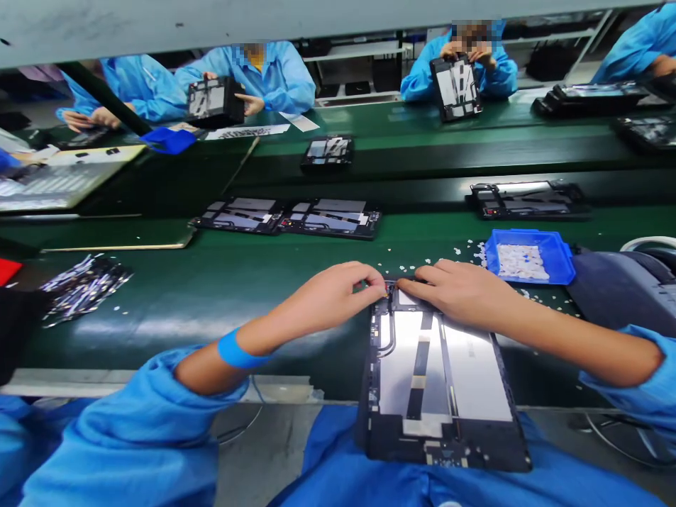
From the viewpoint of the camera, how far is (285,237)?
58.5cm

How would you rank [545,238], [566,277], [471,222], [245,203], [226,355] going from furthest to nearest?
[245,203]
[471,222]
[545,238]
[566,277]
[226,355]

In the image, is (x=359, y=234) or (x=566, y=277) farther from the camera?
(x=359, y=234)

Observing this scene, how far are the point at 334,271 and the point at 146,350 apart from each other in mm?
476

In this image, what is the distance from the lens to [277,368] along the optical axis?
16.29 inches

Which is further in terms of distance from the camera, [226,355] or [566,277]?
[566,277]

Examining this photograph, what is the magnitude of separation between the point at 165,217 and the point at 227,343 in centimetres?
63.9

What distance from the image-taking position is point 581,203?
464 millimetres

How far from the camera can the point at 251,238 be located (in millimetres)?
603

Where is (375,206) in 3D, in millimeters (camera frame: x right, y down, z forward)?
(99, -159, 575)

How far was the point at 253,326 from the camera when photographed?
24.8 cm

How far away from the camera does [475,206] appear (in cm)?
52.8

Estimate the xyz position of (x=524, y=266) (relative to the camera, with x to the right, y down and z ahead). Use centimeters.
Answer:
(38.4, 3.5, 41.1)

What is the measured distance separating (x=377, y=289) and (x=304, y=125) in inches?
41.00

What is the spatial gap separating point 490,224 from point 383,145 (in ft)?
1.875

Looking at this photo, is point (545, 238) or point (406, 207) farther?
point (406, 207)

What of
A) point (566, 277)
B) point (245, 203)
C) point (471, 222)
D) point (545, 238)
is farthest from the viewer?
point (245, 203)

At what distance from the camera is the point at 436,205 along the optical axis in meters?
0.555

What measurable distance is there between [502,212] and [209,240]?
734 millimetres

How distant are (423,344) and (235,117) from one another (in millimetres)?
1053

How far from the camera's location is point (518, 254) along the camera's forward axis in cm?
43.0

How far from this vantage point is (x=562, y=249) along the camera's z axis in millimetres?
362

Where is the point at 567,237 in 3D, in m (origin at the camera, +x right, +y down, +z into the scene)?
(0.530, -0.049, 0.447)
